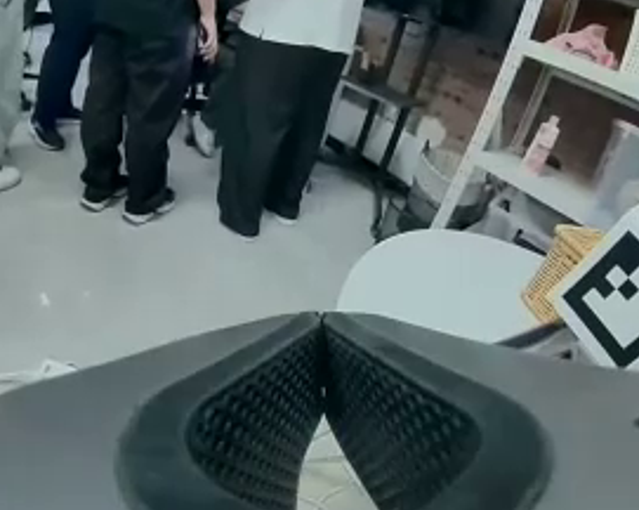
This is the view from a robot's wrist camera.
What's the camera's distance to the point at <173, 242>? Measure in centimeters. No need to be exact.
approximately 131cm

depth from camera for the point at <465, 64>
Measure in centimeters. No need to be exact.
approximately 168cm

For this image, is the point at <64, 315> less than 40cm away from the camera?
nope

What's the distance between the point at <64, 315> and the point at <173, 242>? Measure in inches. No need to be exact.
approximately 19in

